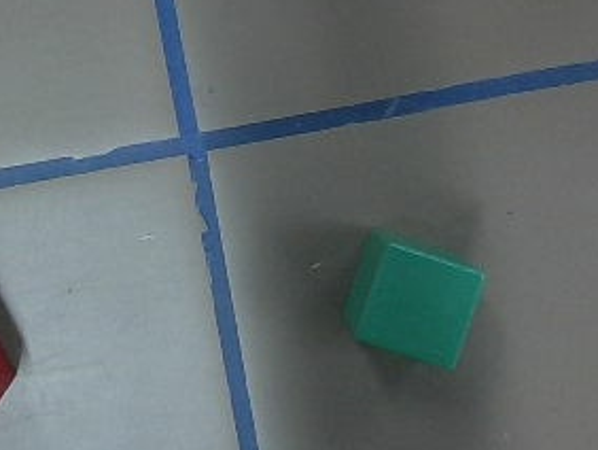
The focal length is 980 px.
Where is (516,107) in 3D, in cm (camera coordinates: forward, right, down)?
(51.8, 11.1, -6.1)

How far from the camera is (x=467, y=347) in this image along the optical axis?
1.755ft

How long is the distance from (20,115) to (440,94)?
0.714 ft

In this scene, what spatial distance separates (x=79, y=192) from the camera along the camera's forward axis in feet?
1.66

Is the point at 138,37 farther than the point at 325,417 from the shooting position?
No

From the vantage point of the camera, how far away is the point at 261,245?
0.52m

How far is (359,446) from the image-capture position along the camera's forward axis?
1.765 feet

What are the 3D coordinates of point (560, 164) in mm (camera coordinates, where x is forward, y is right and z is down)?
(525, 134, -32)

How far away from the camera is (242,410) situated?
530 mm

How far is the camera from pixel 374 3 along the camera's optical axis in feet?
1.65

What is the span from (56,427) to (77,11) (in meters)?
0.22

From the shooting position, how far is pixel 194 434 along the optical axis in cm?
53.0

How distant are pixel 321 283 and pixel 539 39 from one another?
6.61 inches

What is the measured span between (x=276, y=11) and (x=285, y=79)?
1.38 inches

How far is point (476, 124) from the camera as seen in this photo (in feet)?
1.70

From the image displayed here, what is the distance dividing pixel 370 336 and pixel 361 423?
7.1cm

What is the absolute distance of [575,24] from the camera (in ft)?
1.69

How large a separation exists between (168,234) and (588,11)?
243 mm

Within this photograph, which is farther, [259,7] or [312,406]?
[312,406]

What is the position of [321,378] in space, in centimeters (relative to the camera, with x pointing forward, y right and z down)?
(53.1, 1.1, 8.0)
